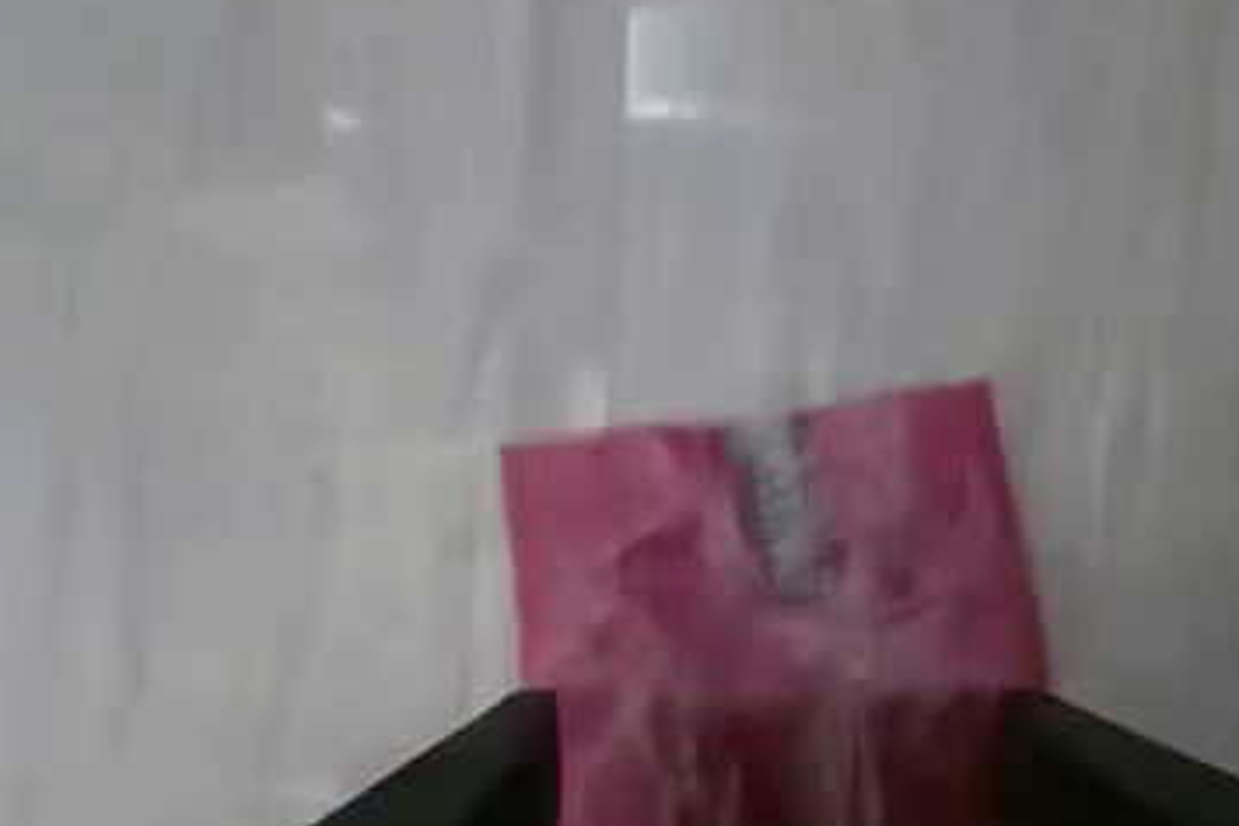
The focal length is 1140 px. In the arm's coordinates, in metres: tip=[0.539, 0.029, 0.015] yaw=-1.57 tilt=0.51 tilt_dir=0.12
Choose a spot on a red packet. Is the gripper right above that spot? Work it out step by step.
Red packet: at (782, 617)
Going straight down, the gripper lands at: (782, 762)
Offset right in the image ≈ 0.001 m
Offset up in the image ≈ 0.014 m
Image right, in the arm's axes = (cos(yaw), sin(yaw)) = (cos(-1.57), sin(-1.57)) = (0.001, -1.000)
Image up, in the arm's axes = (-sin(yaw), cos(yaw)) = (1.000, 0.001)
Move = offset right * image right + offset up * image up = 0.001 * (0.001, -1.000) + 0.014 * (1.000, 0.001) = (0.014, -0.001) m
Target = tip + move = (0.539, 0.029) + (0.014, -0.001) = (0.553, 0.028) m
Distance to move = sqrt(0.014^2 + (-0.001)^2) = 0.014 m
Lined up (within 0.02 m)? 0.014 < 0.02, so yes
